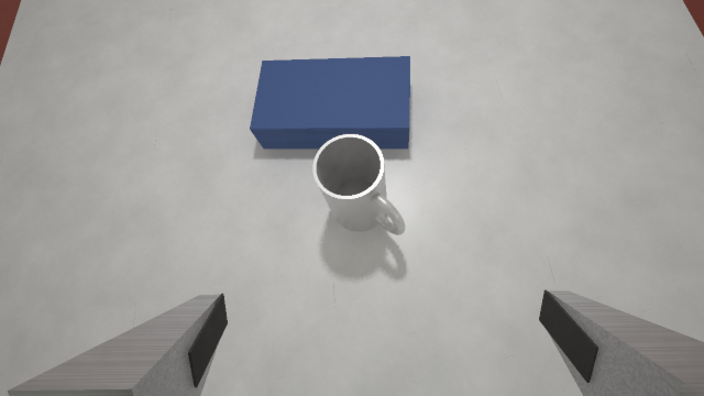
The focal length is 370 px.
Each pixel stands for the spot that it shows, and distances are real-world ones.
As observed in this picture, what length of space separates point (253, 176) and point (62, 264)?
0.25 m

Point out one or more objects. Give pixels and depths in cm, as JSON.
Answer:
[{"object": "mug", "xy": [354, 175], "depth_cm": 42.5}, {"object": "box", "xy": [332, 101], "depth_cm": 42.9}]

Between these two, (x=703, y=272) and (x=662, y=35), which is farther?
(x=662, y=35)

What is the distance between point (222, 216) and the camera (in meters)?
0.45

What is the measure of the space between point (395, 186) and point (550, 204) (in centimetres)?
17.1

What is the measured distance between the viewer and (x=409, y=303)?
0.39 meters

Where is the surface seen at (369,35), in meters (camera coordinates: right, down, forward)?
(0.024, -0.229, 0.521)

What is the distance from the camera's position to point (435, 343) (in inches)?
14.59

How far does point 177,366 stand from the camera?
0.08 m

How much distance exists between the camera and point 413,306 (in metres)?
0.39

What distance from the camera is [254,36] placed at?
54.5 cm

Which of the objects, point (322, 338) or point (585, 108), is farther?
point (585, 108)

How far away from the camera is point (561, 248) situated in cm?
38.9

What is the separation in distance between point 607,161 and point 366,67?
0.29 metres

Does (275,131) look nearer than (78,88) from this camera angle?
Yes

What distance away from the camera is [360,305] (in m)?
0.39

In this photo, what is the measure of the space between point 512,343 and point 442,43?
38.1 centimetres

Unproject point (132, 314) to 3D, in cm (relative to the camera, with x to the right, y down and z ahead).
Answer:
(-24.8, 13.1, 41.8)
